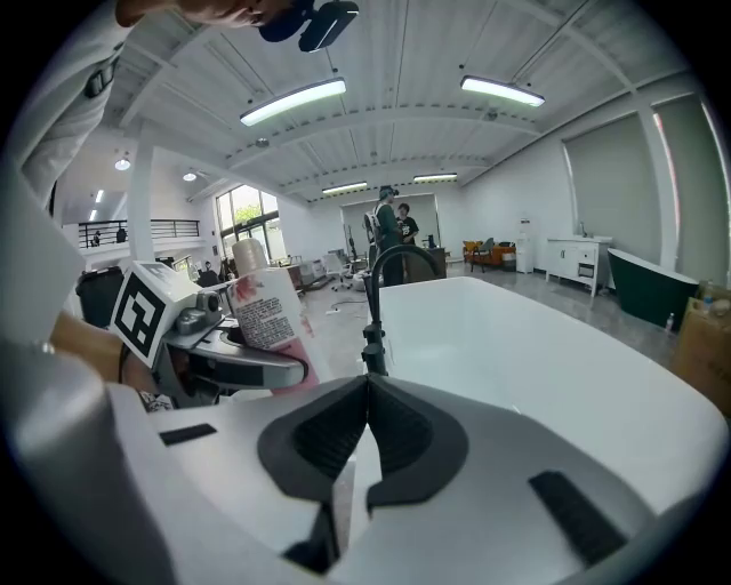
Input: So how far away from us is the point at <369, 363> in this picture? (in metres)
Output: about 0.358 m
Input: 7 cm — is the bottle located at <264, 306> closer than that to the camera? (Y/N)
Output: N
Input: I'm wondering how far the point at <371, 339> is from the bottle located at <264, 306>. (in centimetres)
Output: about 35.3 cm
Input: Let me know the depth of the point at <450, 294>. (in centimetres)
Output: about 120.9 cm
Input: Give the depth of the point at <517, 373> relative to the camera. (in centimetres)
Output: about 65.8 cm
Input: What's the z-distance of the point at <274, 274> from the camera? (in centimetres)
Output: about 14.8 cm
